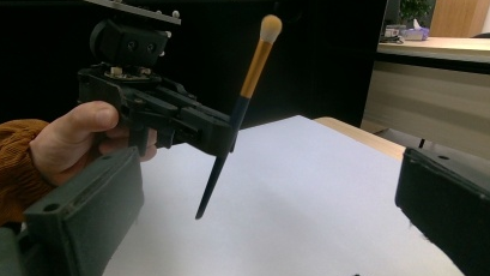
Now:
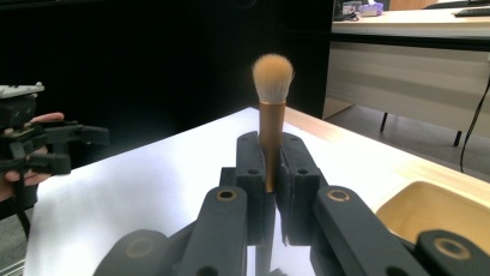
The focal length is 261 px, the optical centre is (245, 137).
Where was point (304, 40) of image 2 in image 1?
[348, 57]
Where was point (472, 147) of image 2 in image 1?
out of view
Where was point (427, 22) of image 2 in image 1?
[481, 49]
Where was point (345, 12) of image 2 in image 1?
[388, 35]
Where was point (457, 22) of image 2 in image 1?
out of view
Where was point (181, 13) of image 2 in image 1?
[230, 21]
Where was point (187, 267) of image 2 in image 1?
on the gripper
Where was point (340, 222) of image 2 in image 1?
on the gripper
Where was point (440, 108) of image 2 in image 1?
[488, 140]
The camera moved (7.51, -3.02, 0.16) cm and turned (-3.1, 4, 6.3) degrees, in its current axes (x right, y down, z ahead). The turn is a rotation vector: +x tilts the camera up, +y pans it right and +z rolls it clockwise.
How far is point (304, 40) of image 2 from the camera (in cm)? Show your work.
Same point in image 1: (348, 57)
Lens distortion: small
Without the rotation = (348, 57) rotated by (3.1, -4, -6.3) degrees = (319, 34)
Shift in x = 319 - 304 = 15 px
Pixels from centre = 319 - 245 = 74 px
Depth = (focal length * move right - pixels from centre * move ahead) / shift = (261 * 7.51 - 74 * 0.16) / 15 = (1960.11 - 11.84) / 15 = 1948.27 / 15 = 129.9 cm
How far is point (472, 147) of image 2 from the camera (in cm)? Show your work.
Same point in image 1: out of view, so can't triangulate
Depth ~ 152.2 cm
